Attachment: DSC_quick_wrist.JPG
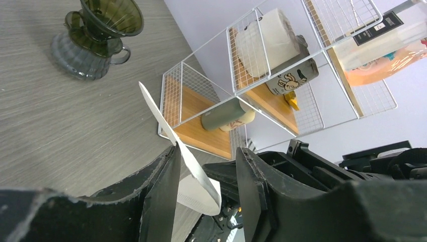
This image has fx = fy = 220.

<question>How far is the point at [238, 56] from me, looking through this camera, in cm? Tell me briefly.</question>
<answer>The camera is 46.9 centimeters from the point at [238, 56].</answer>
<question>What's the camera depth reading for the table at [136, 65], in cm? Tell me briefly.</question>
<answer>57.5 centimeters or so.</answer>
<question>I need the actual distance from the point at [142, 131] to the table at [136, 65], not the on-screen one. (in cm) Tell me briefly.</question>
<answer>About 18.5 centimeters apart.</answer>
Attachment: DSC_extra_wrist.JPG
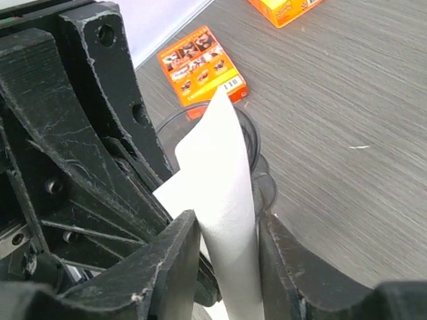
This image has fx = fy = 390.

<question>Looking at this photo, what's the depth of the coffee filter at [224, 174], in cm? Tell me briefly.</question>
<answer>About 12.3 centimeters from the camera.</answer>
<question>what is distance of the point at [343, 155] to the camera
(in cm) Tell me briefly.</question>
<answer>Its depth is about 50.4 centimeters.</answer>
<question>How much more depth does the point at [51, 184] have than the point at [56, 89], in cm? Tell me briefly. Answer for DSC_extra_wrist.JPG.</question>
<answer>Close to 2.3 centimeters.</answer>
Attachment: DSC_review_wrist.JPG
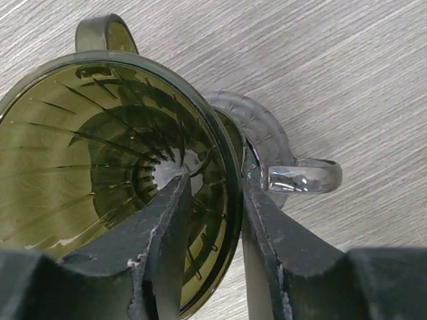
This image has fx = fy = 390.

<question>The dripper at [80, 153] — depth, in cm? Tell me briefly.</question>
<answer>Estimated at 17.0 centimeters.</answer>
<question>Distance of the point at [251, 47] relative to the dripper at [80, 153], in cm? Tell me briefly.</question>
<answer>Just about 17.5 centimeters.</answer>
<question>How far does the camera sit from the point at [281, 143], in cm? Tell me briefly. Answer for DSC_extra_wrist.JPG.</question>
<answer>Roughly 55.0 centimeters.</answer>
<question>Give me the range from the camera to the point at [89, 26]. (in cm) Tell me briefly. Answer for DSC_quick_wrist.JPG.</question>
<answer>Its depth is about 35.5 centimeters.</answer>
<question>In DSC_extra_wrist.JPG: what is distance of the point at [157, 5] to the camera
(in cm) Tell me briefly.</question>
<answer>It's about 79.0 centimeters away.</answer>
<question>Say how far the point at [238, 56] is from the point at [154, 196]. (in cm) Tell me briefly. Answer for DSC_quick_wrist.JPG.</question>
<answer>Roughly 42.7 centimeters in a straight line.</answer>
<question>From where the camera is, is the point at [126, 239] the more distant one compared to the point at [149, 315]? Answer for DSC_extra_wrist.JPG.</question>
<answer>Yes.</answer>
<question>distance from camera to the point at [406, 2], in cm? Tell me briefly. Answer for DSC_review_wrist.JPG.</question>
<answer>The camera is 27.5 centimeters from the point at [406, 2].</answer>
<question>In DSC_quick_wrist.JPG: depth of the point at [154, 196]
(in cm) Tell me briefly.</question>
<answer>About 8.3 centimeters.</answer>
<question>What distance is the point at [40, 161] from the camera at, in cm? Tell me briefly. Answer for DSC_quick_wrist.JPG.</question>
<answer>34.6 centimeters, roughly.</answer>
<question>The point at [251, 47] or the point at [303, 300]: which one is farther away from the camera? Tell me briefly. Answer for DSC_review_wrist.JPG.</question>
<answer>The point at [251, 47] sits farther back.</answer>
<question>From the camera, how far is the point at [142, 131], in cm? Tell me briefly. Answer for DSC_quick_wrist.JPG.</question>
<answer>Close to 51.8 centimeters.</answer>
